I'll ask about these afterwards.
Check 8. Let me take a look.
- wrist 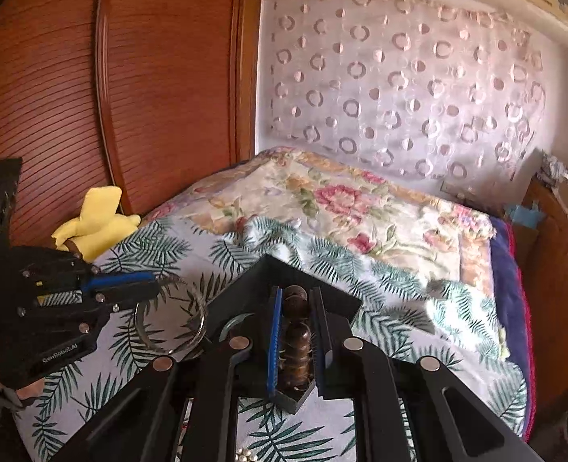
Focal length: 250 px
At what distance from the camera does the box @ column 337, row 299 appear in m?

0.252 meters

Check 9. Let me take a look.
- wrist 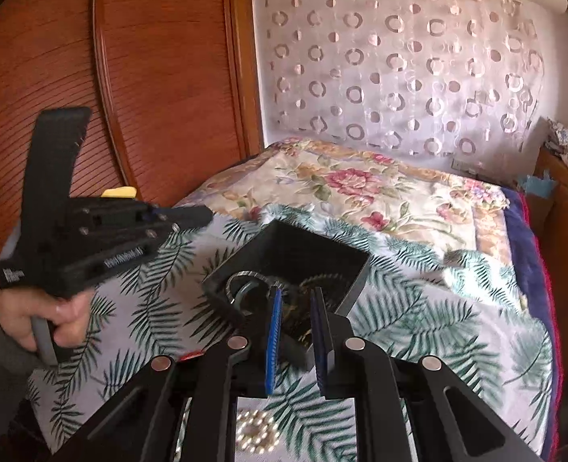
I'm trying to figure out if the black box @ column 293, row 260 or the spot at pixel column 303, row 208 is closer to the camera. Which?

The black box @ column 293, row 260

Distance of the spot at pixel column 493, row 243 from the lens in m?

0.665 meters

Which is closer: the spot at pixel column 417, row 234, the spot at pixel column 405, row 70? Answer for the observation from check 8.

The spot at pixel column 417, row 234

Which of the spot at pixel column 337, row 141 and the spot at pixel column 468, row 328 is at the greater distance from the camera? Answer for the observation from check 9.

The spot at pixel column 337, row 141

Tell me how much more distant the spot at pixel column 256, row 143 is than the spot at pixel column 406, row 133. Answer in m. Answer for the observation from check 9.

0.507 meters

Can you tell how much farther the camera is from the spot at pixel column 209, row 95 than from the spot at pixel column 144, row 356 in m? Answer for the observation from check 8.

0.801 meters

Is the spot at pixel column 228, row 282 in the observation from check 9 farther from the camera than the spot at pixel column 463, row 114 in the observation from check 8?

No

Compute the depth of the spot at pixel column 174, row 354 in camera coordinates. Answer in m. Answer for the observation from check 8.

0.238 meters

